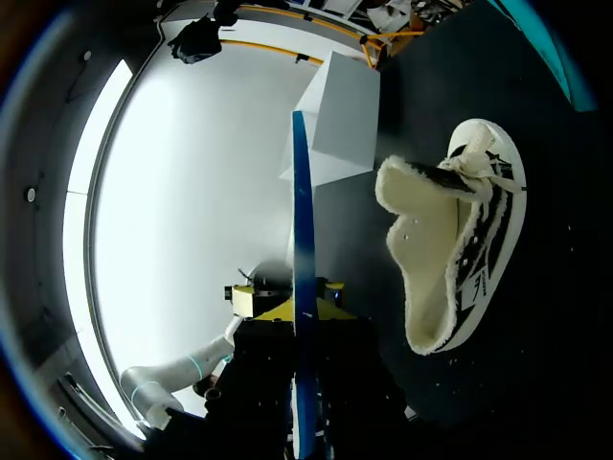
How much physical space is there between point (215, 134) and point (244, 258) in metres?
0.994

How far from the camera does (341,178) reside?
0.543 metres

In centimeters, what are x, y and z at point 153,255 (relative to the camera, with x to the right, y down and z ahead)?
(-122.3, 21.9, 125.6)

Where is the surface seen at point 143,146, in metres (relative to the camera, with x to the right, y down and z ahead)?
(-1.356, -0.671, 1.151)

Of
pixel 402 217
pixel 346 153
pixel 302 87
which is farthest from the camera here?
pixel 302 87

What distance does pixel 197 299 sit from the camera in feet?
4.531

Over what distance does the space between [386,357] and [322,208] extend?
482 millimetres

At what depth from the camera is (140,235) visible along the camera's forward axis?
1.208m

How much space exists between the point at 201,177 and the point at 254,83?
932 millimetres

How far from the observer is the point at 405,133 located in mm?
308

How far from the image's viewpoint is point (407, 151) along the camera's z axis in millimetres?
302

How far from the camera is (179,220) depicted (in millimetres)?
1315

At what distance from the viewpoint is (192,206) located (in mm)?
1340

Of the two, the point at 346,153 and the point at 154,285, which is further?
the point at 154,285

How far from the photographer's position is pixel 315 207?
0.714m

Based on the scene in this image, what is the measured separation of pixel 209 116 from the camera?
4.290 ft

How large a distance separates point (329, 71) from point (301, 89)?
1.464 m

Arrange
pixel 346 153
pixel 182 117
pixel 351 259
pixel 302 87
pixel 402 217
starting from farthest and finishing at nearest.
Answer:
pixel 302 87 > pixel 182 117 > pixel 351 259 > pixel 346 153 > pixel 402 217

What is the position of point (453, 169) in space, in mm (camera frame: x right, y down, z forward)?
(118, -48, 129)

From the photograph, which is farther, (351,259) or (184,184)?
(184,184)

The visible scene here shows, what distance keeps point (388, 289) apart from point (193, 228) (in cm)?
144.7

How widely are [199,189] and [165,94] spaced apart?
3.316 feet

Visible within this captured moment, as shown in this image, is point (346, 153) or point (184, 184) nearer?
point (346, 153)
